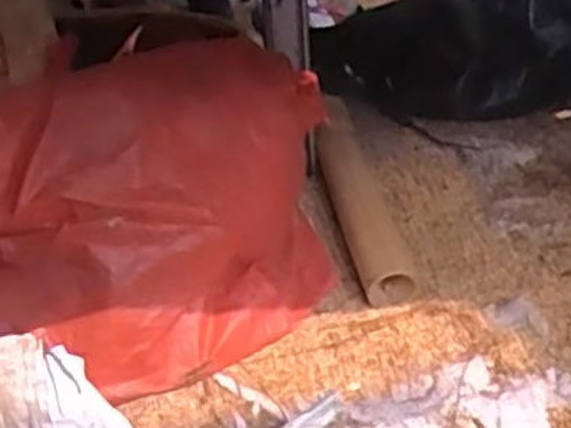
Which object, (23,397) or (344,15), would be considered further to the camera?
(344,15)

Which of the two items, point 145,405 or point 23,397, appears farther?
point 145,405

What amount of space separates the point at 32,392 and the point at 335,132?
0.758 m

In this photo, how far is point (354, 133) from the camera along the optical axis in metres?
1.572

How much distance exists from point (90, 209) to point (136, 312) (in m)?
0.132

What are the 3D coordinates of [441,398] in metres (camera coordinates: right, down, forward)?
(0.187, 0.222, 1.061)

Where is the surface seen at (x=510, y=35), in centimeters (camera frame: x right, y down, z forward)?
(39.2, -31.2, 152.4)

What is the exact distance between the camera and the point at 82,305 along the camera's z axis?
3.361ft

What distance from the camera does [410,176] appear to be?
4.773ft

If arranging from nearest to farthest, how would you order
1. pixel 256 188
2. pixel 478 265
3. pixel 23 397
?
1. pixel 23 397
2. pixel 256 188
3. pixel 478 265

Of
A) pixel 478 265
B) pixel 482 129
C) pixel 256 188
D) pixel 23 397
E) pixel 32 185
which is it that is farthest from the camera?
pixel 482 129

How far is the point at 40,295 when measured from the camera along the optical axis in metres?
1.038

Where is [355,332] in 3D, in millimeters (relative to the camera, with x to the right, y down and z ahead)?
(93, 158, 1172)

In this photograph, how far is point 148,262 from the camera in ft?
3.312

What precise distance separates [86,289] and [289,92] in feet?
1.223

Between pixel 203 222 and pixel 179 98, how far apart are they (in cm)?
15.0

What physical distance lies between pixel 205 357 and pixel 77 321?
6.49 inches

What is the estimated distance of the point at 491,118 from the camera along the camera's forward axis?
155.2 cm

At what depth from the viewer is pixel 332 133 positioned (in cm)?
142.5

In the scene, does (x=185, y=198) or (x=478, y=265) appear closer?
(x=185, y=198)

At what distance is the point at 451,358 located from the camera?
3.693 ft

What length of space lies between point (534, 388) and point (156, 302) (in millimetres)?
466

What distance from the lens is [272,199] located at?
1109 mm
